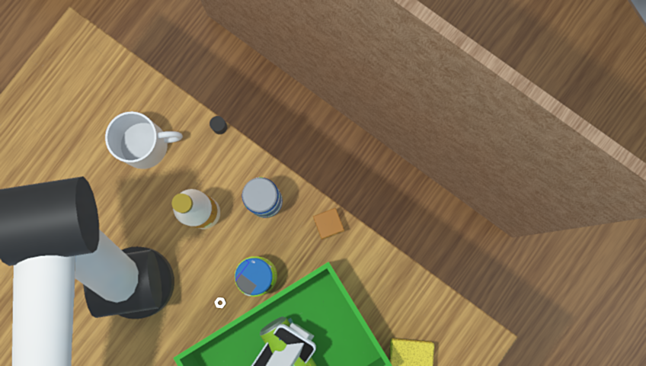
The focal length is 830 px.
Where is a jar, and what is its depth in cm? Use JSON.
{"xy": [255, 276], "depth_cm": 138.7}
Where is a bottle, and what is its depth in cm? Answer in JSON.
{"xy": [196, 209], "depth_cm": 132.1}
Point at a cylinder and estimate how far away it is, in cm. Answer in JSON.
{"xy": [218, 125], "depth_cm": 147.7}
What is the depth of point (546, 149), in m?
1.33
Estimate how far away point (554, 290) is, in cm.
223.4
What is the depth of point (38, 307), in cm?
103.1
